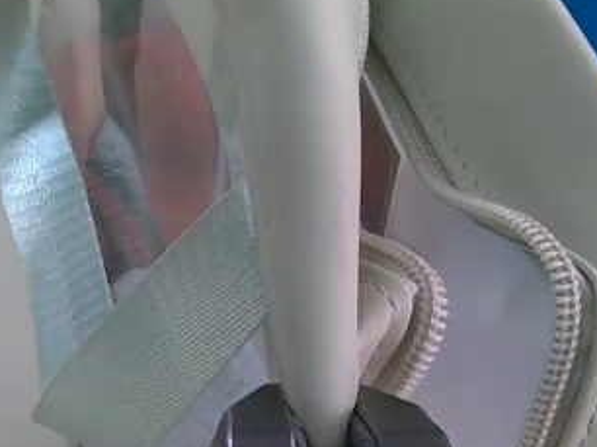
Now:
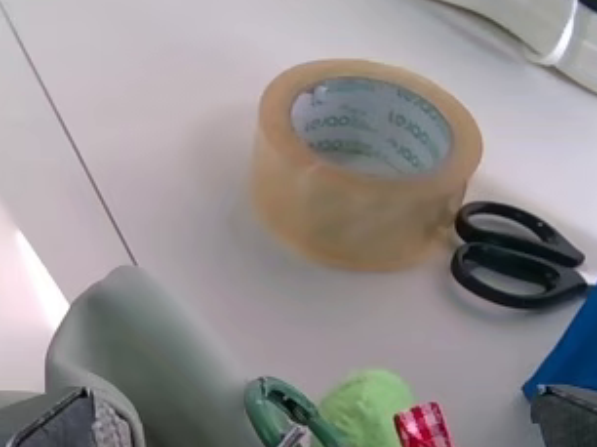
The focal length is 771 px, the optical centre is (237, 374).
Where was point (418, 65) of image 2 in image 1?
out of view
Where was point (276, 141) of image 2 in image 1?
out of view
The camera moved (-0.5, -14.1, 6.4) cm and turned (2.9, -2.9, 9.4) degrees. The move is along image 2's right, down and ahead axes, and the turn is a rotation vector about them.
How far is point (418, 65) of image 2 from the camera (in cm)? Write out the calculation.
In image 1: out of view, so can't triangulate
Depth ≈ 44.8 cm
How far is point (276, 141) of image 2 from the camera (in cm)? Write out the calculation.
In image 1: out of view, so can't triangulate
Depth ≈ 32.8 cm
